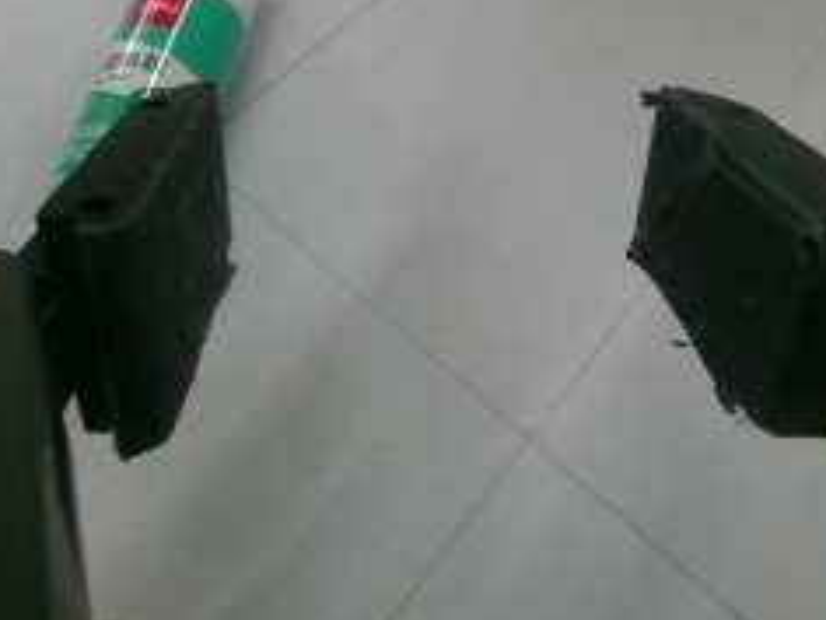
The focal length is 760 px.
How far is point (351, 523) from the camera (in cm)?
13.2
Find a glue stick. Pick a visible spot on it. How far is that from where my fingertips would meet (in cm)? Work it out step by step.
Where the fingertips would meet: pixel (418, 181), depth ≈ 10.8 cm
Glue stick: pixel (187, 22), depth ≈ 15.2 cm
Ahead = object depth - fingertip depth = 15.2 - 10.8 = 4.4 cm
Right of the fingertips ≈ -4.4 cm
Down from the fingertips ≈ -3.4 cm
Distance = √(ahead² + right² + down²) = √(4.4² + (-4.4)² + (-3.4)²) = 7.1 cm
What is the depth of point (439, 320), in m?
0.151
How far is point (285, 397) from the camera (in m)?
0.142
